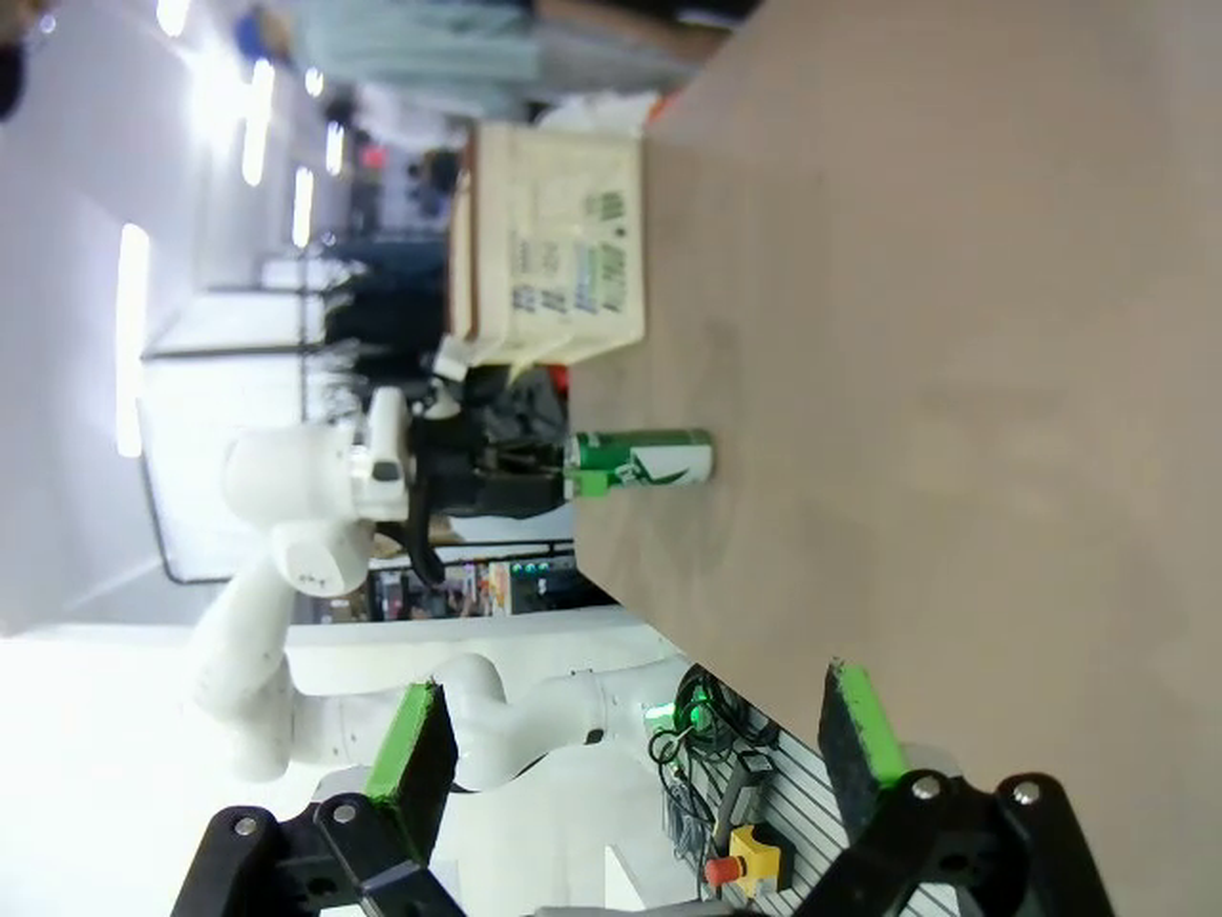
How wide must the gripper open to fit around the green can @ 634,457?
About 4.9 cm across.

